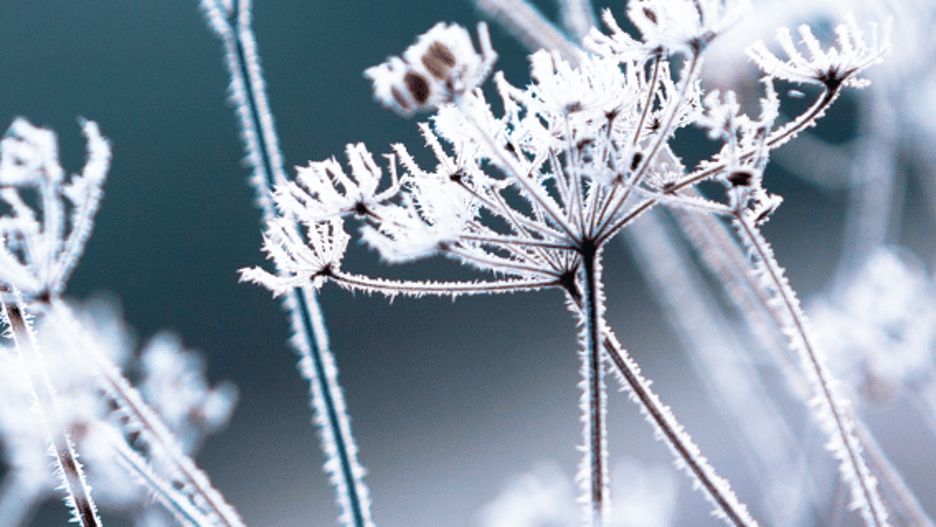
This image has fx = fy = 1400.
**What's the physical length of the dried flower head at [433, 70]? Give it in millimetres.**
11

